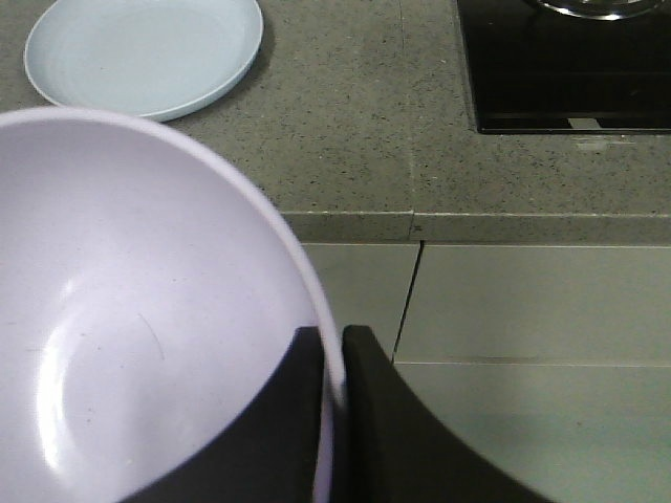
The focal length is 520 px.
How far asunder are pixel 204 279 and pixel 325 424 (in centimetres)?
6.4

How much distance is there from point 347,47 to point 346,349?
465 mm

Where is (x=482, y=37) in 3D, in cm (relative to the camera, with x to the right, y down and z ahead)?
(14.4, -19.5, 51.6)

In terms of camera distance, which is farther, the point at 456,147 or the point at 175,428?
the point at 456,147

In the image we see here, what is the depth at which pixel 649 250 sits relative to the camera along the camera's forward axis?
448 mm

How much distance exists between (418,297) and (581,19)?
1.086ft

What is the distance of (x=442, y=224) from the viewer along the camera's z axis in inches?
16.66

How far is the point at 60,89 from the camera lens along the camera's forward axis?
19.11 inches

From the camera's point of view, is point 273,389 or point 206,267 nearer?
point 273,389

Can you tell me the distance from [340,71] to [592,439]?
36.99 inches

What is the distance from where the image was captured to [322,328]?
0.361 feet

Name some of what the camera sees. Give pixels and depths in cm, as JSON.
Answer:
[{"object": "hob", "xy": [566, 63], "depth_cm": 50.0}, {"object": "plate", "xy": [143, 53], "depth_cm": 51.1}, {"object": "lavender bowl", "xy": [137, 315], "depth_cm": 15.9}]

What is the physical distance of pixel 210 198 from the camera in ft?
0.46

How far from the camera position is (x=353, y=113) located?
465mm

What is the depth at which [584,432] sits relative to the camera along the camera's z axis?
1053mm

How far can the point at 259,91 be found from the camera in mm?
486

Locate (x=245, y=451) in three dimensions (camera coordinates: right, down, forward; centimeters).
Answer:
(-1.2, 2.9, 6.9)

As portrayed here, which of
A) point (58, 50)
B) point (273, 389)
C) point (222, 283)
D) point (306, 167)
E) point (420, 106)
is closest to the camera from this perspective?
point (273, 389)
